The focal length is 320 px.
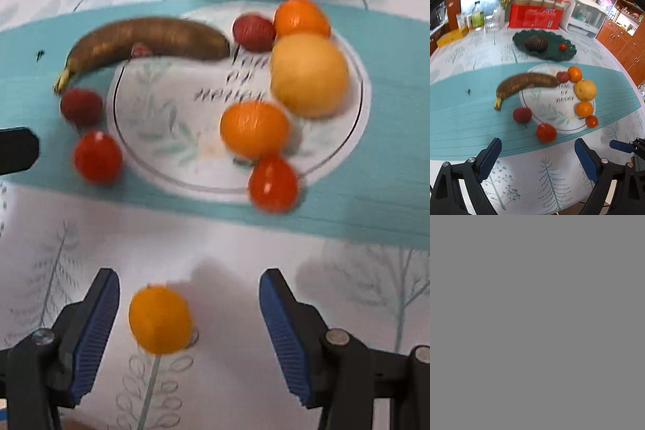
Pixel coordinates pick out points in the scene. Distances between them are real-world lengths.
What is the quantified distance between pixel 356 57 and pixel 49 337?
264 mm

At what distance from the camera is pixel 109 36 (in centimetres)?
22.1

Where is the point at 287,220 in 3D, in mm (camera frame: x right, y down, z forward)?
(42, 3, 178)

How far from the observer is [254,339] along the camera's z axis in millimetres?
159

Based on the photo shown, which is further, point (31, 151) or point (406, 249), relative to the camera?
point (406, 249)

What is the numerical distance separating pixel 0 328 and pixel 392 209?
0.273 meters

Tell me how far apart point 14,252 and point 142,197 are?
0.108m

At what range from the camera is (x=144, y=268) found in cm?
18.1

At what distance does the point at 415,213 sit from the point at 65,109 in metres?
0.250

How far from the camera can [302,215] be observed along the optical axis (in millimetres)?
178

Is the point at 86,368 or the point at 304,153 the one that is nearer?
the point at 86,368

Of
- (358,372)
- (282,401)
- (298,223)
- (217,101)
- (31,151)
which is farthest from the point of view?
(217,101)

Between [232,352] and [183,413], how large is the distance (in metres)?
0.045

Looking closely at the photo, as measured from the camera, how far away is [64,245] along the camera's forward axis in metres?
0.194

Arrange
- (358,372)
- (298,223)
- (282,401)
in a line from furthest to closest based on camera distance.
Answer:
(298,223) → (282,401) → (358,372)

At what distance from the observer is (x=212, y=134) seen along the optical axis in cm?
20.6

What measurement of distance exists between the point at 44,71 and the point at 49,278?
215mm

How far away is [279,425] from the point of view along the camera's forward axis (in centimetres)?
13.9

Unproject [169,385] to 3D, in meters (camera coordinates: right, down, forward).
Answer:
(-0.023, 0.094, 0.155)

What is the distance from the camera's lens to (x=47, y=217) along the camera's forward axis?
204 mm

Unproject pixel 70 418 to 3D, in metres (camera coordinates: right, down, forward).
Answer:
(-0.086, 0.129, 0.152)

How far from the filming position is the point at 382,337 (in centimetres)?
14.7

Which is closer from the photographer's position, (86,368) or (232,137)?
(86,368)
